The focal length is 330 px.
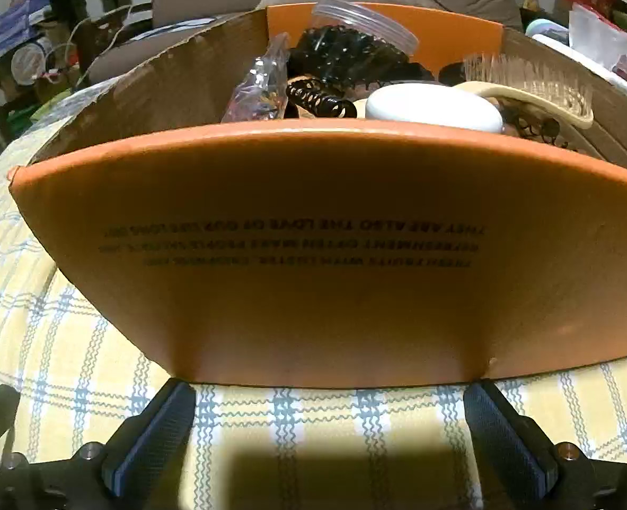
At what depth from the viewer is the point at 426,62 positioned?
0.264 meters

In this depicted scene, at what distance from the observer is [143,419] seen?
0.250ft

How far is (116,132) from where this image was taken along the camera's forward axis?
7.8 centimetres

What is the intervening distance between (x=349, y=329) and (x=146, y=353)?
6.5cm

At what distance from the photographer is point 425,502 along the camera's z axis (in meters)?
0.077

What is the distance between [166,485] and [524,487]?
0.359 ft

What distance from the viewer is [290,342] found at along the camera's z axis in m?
0.076

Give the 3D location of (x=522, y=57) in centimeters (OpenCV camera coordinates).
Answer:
(18.7, -19.0, 21.5)

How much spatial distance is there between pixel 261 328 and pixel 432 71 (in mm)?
306

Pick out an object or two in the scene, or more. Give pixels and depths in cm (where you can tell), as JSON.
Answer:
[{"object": "small clear bag", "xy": [258, 89]}, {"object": "clear plastic tub", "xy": [364, 36]}, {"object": "wooden hairbrush", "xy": [528, 87]}, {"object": "orange cardboard box", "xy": [380, 265], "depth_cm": 5.3}, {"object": "white jar lid", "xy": [435, 111], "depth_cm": 8.1}]

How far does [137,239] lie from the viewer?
50 millimetres

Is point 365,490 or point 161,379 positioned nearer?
point 365,490

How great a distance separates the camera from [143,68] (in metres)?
0.089

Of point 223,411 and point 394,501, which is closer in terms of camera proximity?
point 394,501

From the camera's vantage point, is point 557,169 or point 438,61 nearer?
point 557,169

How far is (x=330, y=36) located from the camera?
0.614ft

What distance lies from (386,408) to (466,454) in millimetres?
33

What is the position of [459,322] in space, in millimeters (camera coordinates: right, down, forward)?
(33, 15, 67)
